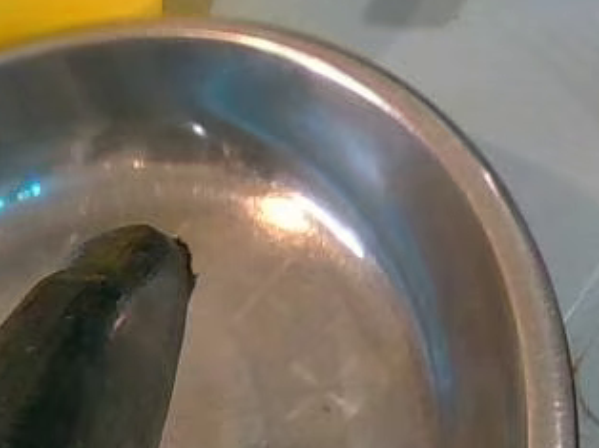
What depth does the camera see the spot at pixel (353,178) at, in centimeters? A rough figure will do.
14 centimeters.
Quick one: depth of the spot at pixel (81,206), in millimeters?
170 millimeters.
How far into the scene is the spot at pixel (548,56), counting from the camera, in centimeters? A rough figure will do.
16 centimeters.
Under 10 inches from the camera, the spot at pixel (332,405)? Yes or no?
Yes.
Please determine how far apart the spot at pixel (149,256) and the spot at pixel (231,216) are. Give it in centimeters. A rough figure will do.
7 centimeters.
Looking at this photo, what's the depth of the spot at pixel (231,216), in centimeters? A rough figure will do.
16 centimeters.
